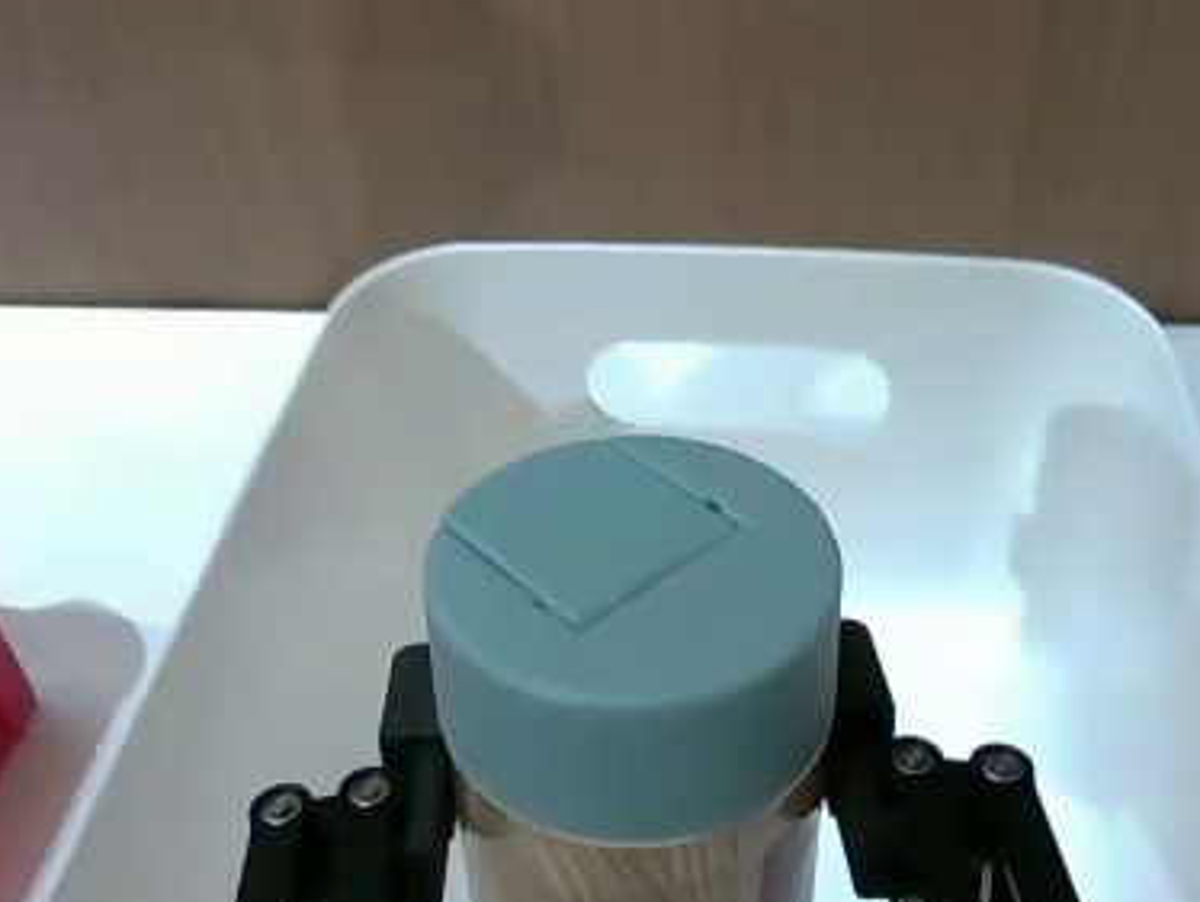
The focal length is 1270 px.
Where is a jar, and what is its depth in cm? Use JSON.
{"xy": [627, 589], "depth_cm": 13.3}
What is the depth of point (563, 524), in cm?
14.1
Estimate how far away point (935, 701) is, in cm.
33.9
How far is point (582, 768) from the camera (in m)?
0.123
